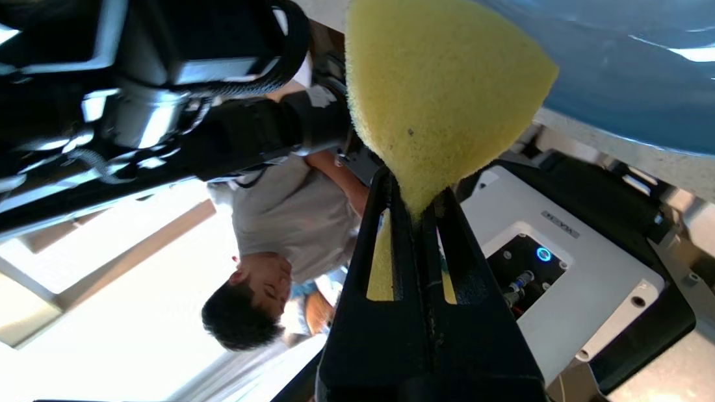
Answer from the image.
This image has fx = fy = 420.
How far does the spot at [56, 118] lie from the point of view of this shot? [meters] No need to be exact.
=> 0.21 m.
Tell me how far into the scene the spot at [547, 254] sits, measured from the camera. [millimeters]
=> 387 mm.
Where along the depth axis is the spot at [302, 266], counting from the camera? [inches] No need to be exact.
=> 53 in.
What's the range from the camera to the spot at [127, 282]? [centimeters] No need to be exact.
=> 329 cm.
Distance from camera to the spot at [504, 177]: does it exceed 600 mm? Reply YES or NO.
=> NO.
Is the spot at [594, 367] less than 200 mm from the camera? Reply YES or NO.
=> NO.
